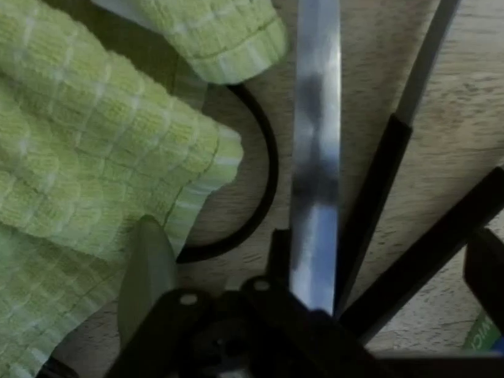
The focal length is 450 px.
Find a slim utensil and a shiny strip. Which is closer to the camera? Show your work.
Slim utensil: at (395, 137), depth ≈ 17.6 cm
Shiny strip: at (315, 131), depth ≈ 14.9 cm
Depths: 14.9 < 17.6
Closer: shiny strip
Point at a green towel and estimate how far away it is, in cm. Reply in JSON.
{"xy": [87, 137], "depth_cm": 14.1}
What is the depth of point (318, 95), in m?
0.146
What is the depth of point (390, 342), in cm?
23.7
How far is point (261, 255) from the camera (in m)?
0.204
